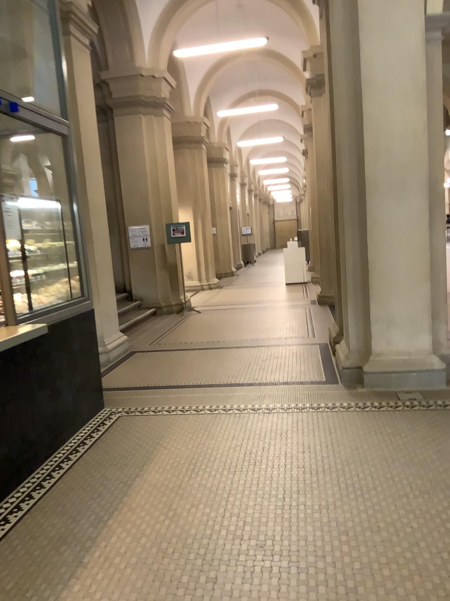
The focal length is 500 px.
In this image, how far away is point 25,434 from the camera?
3223 millimetres

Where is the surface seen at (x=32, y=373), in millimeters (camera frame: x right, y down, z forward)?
(-1311, 505, 3379)

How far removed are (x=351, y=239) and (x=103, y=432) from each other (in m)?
2.71

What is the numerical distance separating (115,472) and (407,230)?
3.13 m

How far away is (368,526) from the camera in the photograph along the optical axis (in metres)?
2.45

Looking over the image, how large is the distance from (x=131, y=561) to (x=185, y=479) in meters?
0.77

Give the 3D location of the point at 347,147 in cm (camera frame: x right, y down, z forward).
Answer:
(109, -136, 450)

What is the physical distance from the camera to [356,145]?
4.44 m

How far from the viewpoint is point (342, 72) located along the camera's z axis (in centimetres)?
451

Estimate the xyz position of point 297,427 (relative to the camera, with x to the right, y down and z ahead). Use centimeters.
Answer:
(54, 97, 375)

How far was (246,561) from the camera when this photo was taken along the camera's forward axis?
7.38 ft

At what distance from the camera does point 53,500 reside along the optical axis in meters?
2.93

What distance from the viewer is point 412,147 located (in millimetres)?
4309

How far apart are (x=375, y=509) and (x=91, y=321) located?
2.88 meters

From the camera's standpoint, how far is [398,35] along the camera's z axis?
421 centimetres

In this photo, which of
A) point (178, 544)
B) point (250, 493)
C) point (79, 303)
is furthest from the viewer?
point (79, 303)

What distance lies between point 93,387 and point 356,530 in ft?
9.03

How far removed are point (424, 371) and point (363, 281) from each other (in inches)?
38.3

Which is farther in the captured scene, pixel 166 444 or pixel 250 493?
pixel 166 444

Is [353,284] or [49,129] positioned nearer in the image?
[49,129]

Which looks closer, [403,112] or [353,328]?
[403,112]

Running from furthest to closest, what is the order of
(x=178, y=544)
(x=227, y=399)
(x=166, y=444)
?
(x=227, y=399)
(x=166, y=444)
(x=178, y=544)

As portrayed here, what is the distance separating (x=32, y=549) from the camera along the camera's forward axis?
8.11ft
